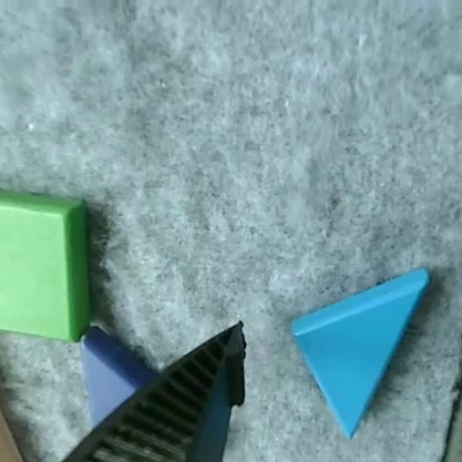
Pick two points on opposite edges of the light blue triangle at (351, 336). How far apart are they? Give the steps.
Actual size ≈ 2.1 cm
Edges: (309, 315), (392, 356)
Size in pixels = √((392 - 309)² + (356 - 315)²) = 93 px
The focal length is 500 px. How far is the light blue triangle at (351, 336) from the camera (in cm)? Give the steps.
Distance from the camera = focal length · actual size / size in pixels = 500 · 2.1 / 93 = 11.3 cm
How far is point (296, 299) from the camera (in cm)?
12.3
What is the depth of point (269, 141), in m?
0.110
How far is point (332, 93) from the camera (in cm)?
10.6
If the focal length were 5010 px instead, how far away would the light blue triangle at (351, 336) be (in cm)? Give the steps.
Distance from the camera = focal length · actual size / size in pixels = 5010 · 2.1 / 93 = 113.1 cm
